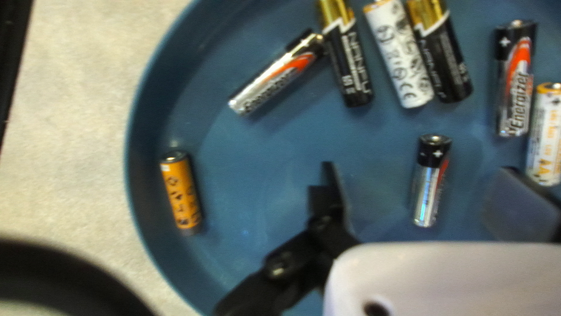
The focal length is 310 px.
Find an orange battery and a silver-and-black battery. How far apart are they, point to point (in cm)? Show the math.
Orange battery: pixel (180, 191), depth ≈ 16.5 cm
Silver-and-black battery: pixel (430, 181), depth ≈ 15.7 cm
Gap in the image plane ≈ 13.0 cm
Depth gap = 16.5 - 15.7 = 0.8 cm
Total distance = √(gap in the image plane² + depth gap²) = √(13.0² + 0.8²) = 13.0 cm
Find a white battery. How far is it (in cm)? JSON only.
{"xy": [400, 56], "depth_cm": 12.9}
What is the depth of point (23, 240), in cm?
20.9
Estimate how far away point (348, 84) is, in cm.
13.6
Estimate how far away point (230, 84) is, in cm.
15.1
